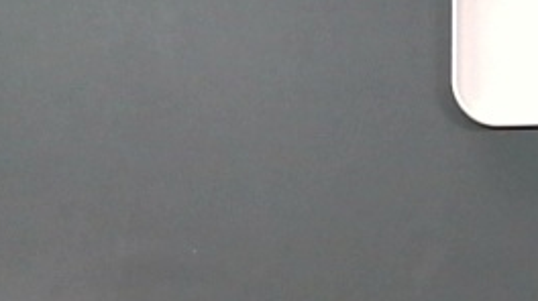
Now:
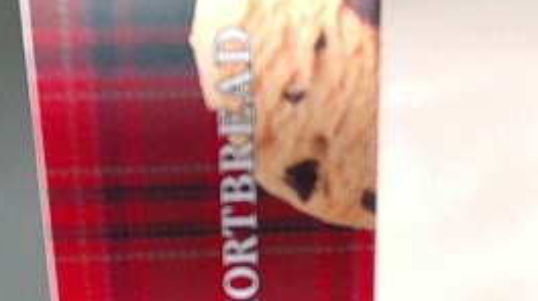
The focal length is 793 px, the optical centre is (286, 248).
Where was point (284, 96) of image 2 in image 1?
out of view
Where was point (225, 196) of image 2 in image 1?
out of view
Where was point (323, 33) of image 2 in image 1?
out of view
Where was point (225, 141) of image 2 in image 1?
out of view
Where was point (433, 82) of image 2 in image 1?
out of view
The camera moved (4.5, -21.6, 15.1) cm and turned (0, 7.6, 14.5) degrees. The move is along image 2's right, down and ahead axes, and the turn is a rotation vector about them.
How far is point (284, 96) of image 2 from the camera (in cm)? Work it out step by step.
Same point in image 1: out of view, so can't triangulate
Estimated depth: about 9.2 cm
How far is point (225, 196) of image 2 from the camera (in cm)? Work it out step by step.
Same point in image 1: out of view, so can't triangulate
Estimated depth: about 9.4 cm
